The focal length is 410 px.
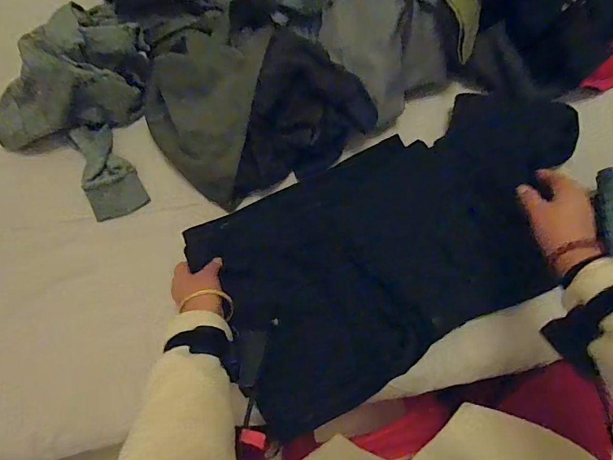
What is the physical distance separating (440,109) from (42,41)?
1.829 ft

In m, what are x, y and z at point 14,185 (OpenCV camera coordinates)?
(-0.435, -0.064, 0.644)

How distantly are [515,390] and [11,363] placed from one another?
2.476 ft

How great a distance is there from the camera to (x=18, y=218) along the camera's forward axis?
0.653m

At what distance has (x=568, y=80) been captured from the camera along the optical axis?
1.919ft

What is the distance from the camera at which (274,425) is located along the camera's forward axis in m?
0.527

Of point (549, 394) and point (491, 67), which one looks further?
point (491, 67)

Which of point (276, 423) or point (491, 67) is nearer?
point (276, 423)

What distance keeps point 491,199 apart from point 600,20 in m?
0.294

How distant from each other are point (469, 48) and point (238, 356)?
51.6 centimetres

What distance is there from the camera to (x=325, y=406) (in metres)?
0.538

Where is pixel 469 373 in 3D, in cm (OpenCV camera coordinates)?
(23.0, 20.2, 54.3)

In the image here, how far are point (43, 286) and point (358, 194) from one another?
509 millimetres

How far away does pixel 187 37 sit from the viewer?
23.76 inches

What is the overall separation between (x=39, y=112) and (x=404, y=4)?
0.518m

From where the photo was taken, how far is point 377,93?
585 millimetres

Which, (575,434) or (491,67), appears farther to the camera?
(491,67)

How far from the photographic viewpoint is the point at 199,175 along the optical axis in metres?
0.597

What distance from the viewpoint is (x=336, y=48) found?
0.573 metres

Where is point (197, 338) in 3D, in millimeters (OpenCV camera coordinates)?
(-116, 118, 436)

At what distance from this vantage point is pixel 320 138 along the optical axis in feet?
1.908
